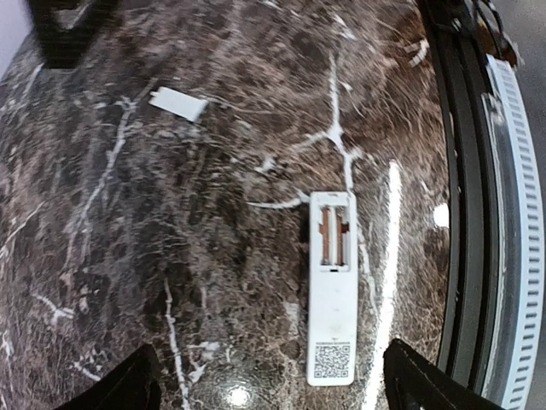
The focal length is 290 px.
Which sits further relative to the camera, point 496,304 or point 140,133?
point 140,133

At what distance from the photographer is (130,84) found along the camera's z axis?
297 millimetres

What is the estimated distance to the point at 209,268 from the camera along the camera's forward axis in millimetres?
236

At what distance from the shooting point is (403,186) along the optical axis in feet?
0.777

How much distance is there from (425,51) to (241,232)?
0.288m

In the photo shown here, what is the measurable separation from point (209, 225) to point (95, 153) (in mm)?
160

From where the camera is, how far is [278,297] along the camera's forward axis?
0.225 meters

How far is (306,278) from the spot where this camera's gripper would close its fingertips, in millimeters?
138

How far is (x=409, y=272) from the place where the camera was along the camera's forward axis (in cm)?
21.9

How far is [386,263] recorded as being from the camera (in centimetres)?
22.3

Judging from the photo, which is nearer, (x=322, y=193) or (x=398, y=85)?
(x=322, y=193)

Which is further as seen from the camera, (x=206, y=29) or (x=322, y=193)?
(x=206, y=29)

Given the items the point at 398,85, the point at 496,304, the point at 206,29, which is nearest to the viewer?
the point at 496,304

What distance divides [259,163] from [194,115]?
85 millimetres

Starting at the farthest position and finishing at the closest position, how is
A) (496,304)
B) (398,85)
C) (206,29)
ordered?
(206,29), (398,85), (496,304)

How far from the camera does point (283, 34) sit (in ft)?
0.959

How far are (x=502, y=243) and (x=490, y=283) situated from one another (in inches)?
1.55

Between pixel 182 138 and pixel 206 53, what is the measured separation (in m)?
0.111

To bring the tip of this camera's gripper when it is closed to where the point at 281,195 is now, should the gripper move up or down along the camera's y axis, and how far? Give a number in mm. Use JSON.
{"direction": "up", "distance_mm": 63}

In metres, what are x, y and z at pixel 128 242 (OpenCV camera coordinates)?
(-0.127, 0.033, 0.249)

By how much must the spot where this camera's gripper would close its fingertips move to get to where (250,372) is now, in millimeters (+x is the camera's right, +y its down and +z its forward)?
(-15, 81, 119)

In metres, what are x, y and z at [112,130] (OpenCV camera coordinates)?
(-0.168, -0.083, 0.283)

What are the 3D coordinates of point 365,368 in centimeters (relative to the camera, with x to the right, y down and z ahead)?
(8.1, 13.1, 20.3)

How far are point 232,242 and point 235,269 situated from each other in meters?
0.023

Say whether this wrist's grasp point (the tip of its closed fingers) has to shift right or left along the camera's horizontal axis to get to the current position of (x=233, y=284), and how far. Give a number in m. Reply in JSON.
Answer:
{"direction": "left", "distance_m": 0.029}

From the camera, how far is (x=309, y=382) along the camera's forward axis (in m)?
0.187

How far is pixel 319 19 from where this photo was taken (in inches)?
11.61
